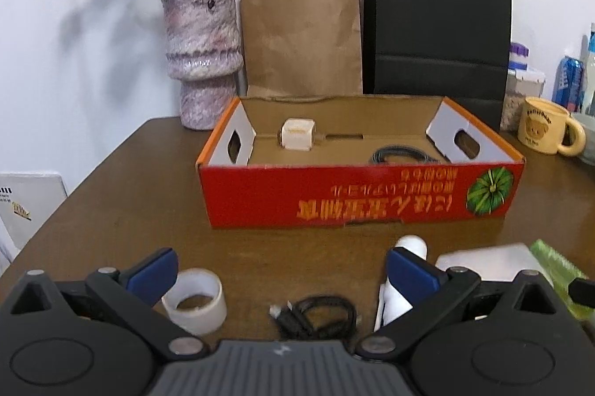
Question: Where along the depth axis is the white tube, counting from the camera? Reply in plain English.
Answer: Estimated at 20.0 cm.

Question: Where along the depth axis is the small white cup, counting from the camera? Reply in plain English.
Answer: Estimated at 23.6 cm.

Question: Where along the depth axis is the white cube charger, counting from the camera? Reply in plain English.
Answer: Estimated at 45.8 cm.

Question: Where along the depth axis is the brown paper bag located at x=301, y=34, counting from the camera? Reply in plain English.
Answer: Estimated at 51.6 cm.

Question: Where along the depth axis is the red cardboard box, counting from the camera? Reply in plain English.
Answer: Estimated at 29.1 cm.

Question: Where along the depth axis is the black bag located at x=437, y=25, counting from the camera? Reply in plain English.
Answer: Estimated at 44.9 cm.

